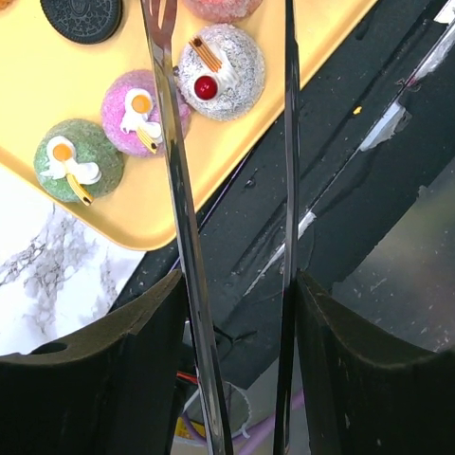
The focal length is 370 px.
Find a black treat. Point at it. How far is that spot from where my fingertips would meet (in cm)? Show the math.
Where the fingertips would meet: pixel (240, 278), depth ≈ 14.9 cm
Black treat: pixel (84, 21), depth ≈ 21.8 cm
Ahead = object depth - fingertip depth = 21.8 - 14.9 = 6.9 cm
Right of the fingertips ≈ -9.6 cm
Down from the fingertips ≈ -14.4 cm
Straight-line distance = sqrt(ahead^2 + right^2 + down^2) = sqrt(6.9^2 + (-9.6)^2 + (-14.4)^2) = 18.6 cm
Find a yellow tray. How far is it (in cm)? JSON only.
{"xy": [21, 80], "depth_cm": 24.2}
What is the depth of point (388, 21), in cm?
23.5
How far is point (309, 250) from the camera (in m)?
0.299
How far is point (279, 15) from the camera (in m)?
0.230
